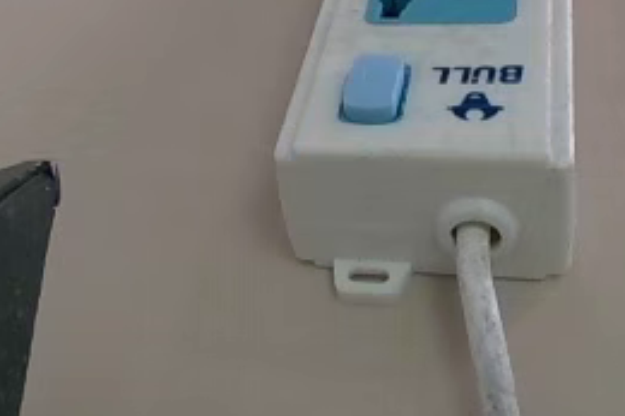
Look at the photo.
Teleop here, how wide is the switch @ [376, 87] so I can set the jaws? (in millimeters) roughly 11 millimeters
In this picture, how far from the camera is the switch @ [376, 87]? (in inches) Maybe 7.1 inches.
